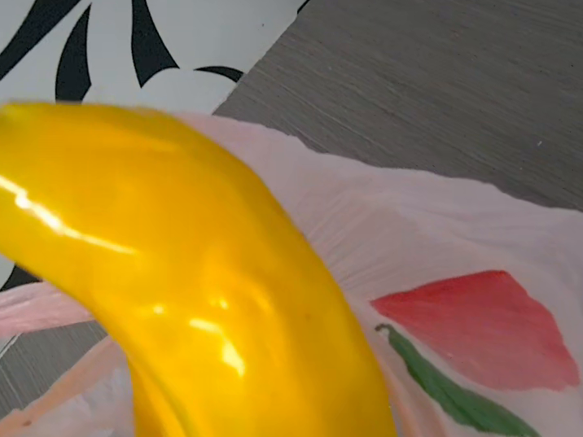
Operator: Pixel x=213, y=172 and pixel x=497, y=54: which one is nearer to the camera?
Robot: pixel x=213, y=172
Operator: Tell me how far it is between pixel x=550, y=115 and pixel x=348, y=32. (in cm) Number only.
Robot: 20.1
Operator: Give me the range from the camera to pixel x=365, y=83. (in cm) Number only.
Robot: 47.5
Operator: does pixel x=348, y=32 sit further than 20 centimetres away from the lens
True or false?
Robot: True.
